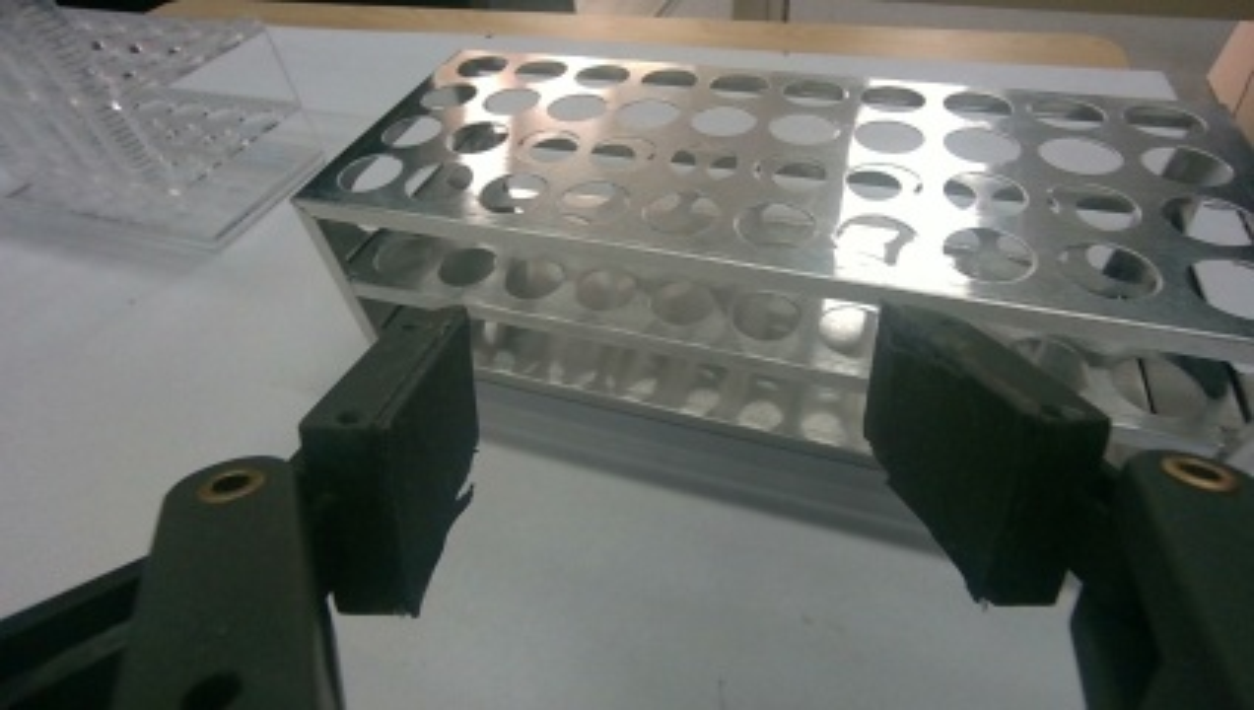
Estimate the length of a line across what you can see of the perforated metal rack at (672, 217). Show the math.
Actual size ≈ 22.7 cm
Edges: (310, 223), (1239, 291)
Size in the image = √((1239 − 310)² + (291 − 223)²) = 931 px
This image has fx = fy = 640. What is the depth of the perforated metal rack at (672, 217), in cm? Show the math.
Depth = focal length × actual size / size in the image = 640 × 22.7 / 931 = 15.6 cm
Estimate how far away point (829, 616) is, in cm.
16.2
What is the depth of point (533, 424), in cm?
21.0
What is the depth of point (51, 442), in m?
0.220
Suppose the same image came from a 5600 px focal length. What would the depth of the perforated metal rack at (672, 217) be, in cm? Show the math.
Depth = focal length × actual size / size in the image = 5600 × 22.7 / 931 = 136.5 cm
